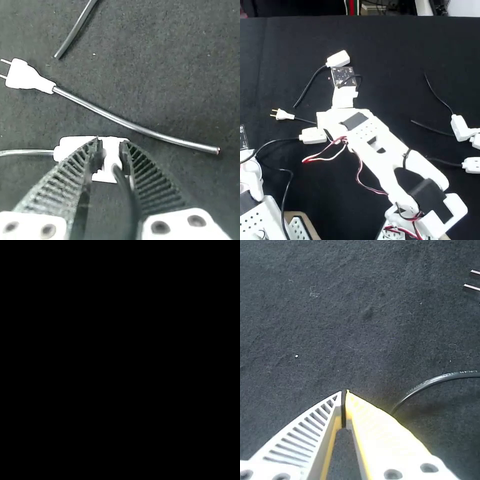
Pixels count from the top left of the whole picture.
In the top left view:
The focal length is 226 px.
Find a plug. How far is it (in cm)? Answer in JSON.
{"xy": [23, 78], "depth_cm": 18.0}
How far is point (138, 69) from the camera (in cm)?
16.3
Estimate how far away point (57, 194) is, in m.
0.090
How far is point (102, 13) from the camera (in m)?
0.170
